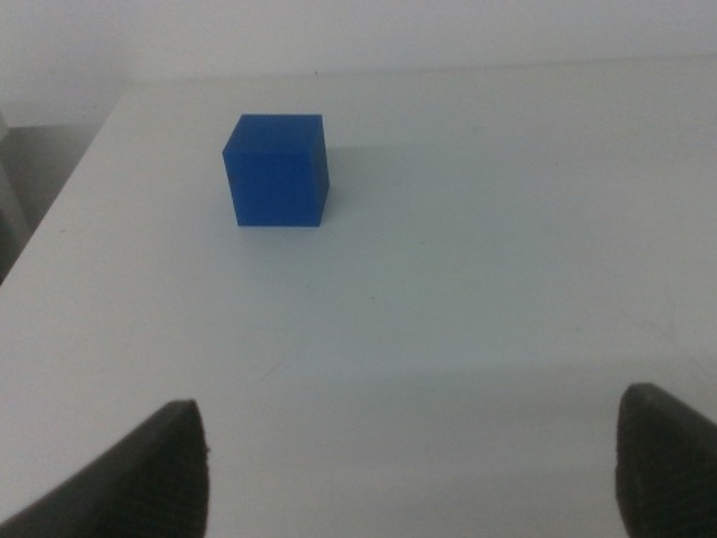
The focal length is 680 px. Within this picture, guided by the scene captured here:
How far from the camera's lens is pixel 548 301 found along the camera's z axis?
33.4 centimetres

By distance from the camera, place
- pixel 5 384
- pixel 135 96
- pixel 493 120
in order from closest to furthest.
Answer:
pixel 5 384
pixel 493 120
pixel 135 96

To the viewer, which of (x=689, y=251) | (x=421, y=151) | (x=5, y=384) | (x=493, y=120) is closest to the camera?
(x=5, y=384)

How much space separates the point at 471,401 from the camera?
28.5 centimetres

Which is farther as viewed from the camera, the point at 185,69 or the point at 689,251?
the point at 185,69

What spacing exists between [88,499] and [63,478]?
205 mm

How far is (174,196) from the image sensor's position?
443 millimetres

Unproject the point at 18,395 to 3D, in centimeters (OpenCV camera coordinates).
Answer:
(-14.9, 5.6, 30.8)

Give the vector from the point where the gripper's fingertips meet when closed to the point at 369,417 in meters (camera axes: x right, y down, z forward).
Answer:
(-0.006, 0.031, 0.163)

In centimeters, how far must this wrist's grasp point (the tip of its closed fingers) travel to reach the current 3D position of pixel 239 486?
15.9

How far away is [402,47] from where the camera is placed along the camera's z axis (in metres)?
0.584

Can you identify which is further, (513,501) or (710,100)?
(710,100)

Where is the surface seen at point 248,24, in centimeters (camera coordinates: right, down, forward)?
(-9.2, -20.5, 57.7)

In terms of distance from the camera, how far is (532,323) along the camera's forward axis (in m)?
0.322

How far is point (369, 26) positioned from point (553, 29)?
0.157 m

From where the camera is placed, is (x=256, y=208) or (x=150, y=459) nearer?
(x=150, y=459)

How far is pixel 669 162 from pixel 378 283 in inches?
8.87

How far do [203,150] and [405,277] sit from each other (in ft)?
0.696

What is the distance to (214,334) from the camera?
1.087 ft

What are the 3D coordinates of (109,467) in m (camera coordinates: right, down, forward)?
(-0.034, 0.027, 0.095)

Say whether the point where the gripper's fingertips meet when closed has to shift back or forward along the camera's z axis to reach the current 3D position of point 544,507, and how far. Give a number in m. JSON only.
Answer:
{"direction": "forward", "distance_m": 0.123}

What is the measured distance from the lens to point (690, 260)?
35.1 cm

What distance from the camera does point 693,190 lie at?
407mm

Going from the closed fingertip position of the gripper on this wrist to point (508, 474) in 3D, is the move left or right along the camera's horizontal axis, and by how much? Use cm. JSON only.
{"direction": "right", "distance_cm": 4.6}

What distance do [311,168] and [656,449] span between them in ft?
0.960

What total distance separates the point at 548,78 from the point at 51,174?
469 millimetres

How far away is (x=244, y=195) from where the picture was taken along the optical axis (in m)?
0.387
